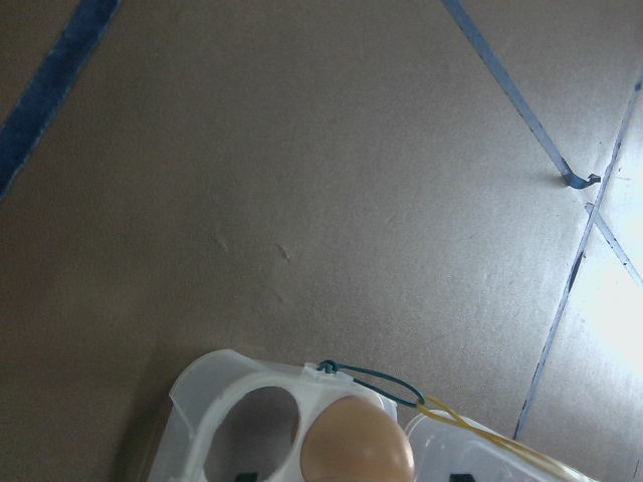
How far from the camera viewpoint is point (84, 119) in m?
0.15

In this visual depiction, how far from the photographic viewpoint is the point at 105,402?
0.17 meters

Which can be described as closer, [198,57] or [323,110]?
[198,57]

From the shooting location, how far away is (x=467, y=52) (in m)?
0.27

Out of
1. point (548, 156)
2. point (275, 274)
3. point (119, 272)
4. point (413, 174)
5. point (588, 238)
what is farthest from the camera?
point (588, 238)

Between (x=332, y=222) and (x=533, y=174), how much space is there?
0.19 meters

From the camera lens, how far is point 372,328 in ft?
0.83

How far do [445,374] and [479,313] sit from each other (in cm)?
4.9

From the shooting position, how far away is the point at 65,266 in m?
0.15

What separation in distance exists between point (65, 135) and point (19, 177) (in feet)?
0.06

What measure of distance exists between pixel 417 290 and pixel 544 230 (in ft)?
0.50

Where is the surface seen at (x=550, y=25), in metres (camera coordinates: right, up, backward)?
(0.159, 0.153, -0.325)

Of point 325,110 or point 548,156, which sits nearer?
point 325,110

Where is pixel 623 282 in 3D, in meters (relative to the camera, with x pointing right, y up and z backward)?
(0.322, -0.042, -0.498)

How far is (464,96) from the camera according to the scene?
10.85 inches

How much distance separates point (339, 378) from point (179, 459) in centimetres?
7.1

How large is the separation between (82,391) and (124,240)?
0.05 m

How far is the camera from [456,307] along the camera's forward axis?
0.30m

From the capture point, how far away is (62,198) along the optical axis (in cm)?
15.0

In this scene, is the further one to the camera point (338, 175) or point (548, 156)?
point (548, 156)

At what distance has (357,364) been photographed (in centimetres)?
25.1

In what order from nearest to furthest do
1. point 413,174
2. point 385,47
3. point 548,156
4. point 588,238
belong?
1. point 385,47
2. point 413,174
3. point 548,156
4. point 588,238

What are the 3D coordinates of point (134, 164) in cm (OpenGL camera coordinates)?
(-6.5, 2.8, -16.3)
